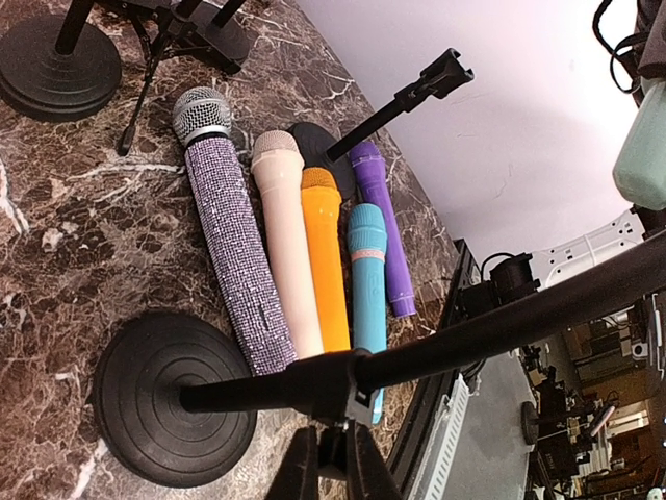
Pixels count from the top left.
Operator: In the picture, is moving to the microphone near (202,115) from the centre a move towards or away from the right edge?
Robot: away from
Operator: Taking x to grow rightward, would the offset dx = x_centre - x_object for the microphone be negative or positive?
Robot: positive
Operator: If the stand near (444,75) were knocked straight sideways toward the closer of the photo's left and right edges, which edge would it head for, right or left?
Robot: right
